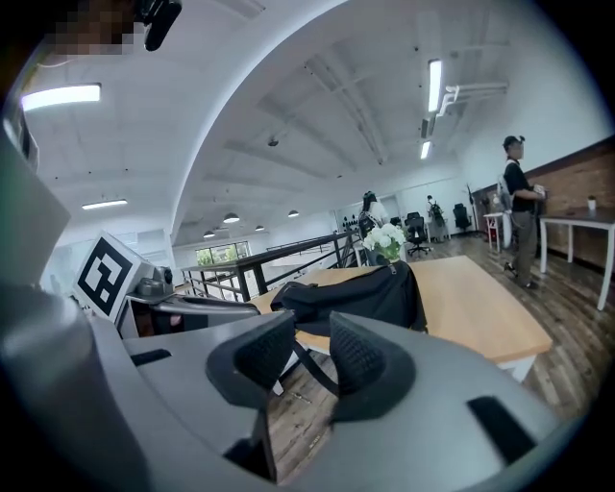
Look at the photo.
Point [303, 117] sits 2533 millimeters from the camera.
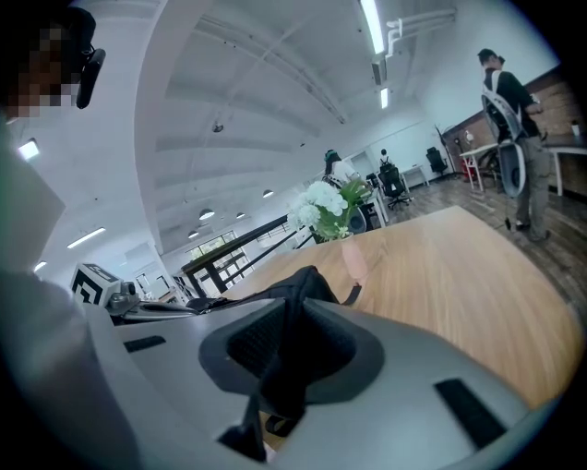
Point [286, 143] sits 4688 millimeters from the camera.
